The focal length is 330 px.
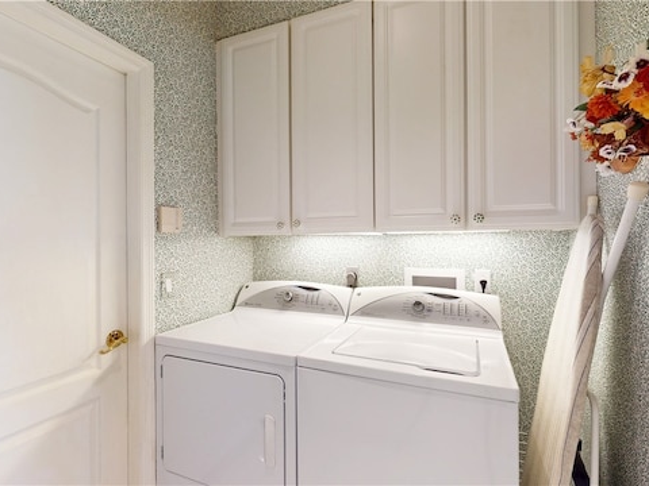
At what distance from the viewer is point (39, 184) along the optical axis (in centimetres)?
121

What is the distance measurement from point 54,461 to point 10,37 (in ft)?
5.00

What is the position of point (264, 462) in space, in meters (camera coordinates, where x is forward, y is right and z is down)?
(1.27, -0.23, 0.84)

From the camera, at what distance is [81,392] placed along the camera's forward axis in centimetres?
134

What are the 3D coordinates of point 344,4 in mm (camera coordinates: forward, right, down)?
(1605, 98, -1159)

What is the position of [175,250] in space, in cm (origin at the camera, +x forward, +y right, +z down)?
(164, -73, 4)

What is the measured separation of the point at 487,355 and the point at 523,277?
1.97ft

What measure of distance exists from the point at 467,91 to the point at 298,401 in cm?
143

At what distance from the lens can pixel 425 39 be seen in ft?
4.78

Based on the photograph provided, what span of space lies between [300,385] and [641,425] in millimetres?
1028

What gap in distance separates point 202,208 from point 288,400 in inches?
42.7

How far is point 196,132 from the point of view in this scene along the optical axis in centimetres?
176

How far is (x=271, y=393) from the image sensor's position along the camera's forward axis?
1.27 metres

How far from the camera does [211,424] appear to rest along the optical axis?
1.39 meters

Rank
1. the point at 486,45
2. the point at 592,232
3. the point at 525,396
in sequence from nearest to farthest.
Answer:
the point at 592,232, the point at 486,45, the point at 525,396

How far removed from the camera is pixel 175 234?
1.64 m

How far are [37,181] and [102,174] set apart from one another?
235 mm

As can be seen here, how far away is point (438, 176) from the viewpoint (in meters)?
1.45

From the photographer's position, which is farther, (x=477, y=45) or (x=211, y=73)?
(x=211, y=73)

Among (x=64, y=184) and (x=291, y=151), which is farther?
(x=291, y=151)

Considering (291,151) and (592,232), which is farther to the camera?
(291,151)

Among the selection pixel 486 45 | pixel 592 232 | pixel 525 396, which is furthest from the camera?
pixel 525 396

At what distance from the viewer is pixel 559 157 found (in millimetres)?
1294
